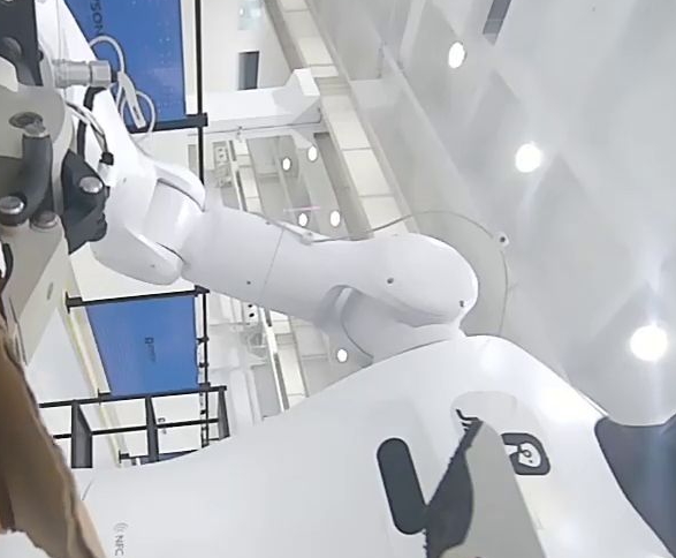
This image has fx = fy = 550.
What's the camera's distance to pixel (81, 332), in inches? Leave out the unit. 151.7
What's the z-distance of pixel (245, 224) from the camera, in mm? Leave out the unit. 563
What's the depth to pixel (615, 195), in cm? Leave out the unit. 440.3
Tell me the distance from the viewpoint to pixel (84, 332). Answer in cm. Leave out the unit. 386.1
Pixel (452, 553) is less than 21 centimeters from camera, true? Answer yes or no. yes
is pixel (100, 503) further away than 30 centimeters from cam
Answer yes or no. yes
